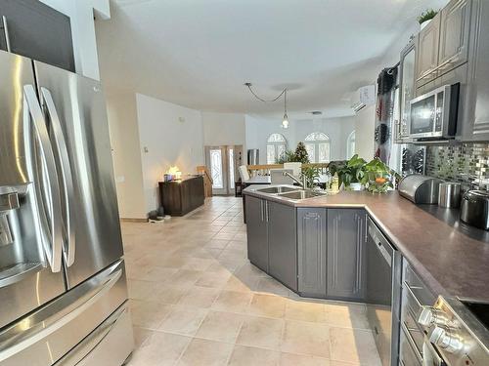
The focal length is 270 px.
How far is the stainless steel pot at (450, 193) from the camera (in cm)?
193.0
